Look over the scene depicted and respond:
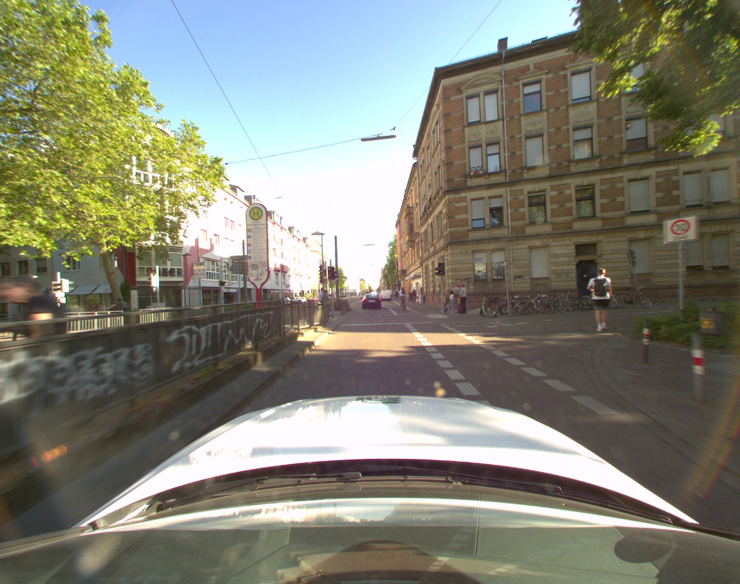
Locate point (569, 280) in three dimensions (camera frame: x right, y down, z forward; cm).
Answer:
(1249, -61, 1783)

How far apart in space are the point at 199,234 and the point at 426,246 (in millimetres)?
25044

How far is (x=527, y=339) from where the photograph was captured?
7792mm

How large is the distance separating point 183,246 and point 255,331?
2877cm

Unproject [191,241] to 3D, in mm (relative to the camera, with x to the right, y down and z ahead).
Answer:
(-19448, -5144, 29336)

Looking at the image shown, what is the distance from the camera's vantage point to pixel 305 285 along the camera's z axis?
248 feet

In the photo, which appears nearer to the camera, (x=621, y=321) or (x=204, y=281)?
(x=621, y=321)

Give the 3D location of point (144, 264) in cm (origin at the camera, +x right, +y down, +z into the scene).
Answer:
(-2115, -237, 2537)

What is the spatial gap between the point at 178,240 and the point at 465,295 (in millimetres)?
23282

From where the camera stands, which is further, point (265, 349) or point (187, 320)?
point (265, 349)

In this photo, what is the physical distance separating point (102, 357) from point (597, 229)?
881 inches

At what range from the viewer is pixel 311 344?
24.8ft

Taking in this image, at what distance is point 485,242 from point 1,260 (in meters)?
48.6

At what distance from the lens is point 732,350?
213 inches

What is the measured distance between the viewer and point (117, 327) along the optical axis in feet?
8.54

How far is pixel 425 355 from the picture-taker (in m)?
6.37

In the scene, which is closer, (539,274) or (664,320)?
(664,320)

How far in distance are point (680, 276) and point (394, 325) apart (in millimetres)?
17704

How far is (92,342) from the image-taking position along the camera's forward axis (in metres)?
2.40

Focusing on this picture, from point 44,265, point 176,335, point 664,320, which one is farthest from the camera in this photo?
point 44,265

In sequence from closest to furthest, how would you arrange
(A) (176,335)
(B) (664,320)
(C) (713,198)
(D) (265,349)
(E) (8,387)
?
(E) (8,387), (A) (176,335), (D) (265,349), (B) (664,320), (C) (713,198)

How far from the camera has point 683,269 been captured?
1620 centimetres

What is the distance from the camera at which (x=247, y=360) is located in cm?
490
